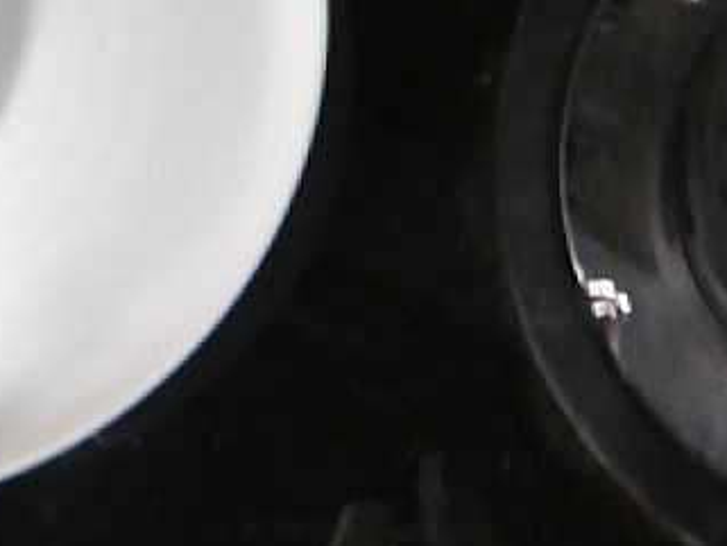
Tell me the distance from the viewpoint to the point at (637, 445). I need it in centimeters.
21
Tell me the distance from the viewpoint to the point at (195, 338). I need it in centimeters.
21
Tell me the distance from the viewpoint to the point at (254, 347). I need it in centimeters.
23
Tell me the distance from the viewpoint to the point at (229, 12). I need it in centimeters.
23
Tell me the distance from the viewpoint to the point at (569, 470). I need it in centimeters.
22
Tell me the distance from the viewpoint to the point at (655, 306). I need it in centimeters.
22
